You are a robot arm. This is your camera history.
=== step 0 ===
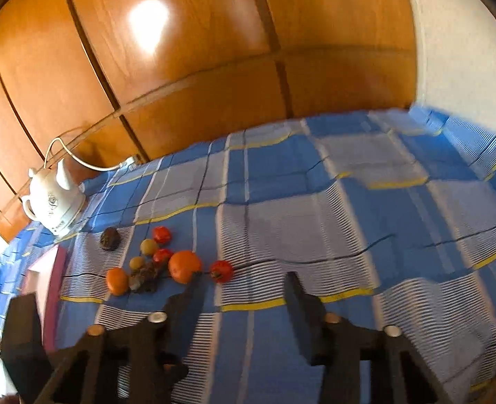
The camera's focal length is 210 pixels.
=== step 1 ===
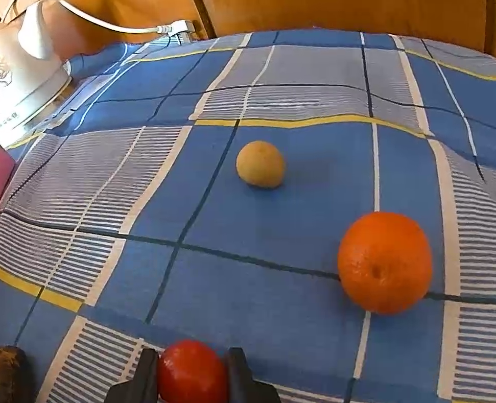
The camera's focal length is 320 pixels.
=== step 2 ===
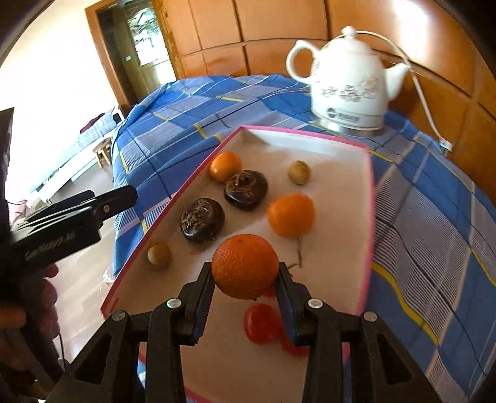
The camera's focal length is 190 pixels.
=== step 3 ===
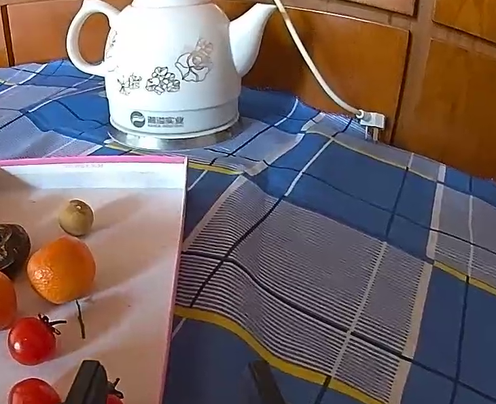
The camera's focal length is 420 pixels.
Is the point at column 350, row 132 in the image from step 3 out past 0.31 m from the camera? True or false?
true
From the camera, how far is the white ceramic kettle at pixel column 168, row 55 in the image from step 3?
0.379 m
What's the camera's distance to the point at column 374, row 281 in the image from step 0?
0.174 m
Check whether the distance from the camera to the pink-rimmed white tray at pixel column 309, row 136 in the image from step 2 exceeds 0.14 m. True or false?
true
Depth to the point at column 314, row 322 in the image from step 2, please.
0.067 m
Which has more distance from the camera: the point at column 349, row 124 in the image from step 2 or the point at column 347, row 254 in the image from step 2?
the point at column 349, row 124 in the image from step 2
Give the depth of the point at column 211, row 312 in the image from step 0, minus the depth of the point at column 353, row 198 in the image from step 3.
-0.171 m
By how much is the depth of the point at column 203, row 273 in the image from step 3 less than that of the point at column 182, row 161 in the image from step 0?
0.174 m
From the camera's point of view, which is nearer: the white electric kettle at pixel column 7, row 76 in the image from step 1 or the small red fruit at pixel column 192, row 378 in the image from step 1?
the small red fruit
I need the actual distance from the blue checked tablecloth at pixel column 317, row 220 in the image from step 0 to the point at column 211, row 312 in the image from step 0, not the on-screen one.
0.165 m
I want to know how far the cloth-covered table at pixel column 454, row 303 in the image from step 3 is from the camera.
0.278 m
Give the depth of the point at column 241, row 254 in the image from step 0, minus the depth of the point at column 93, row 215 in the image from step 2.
0.153 m
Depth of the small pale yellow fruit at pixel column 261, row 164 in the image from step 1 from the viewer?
0.165 m
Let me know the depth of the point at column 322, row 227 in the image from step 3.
0.329 m
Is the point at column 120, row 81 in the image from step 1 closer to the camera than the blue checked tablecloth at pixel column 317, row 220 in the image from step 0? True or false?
false
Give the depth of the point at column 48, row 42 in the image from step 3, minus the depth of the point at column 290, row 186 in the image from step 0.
0.382 m
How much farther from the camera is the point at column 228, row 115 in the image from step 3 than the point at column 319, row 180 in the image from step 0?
0.154 m
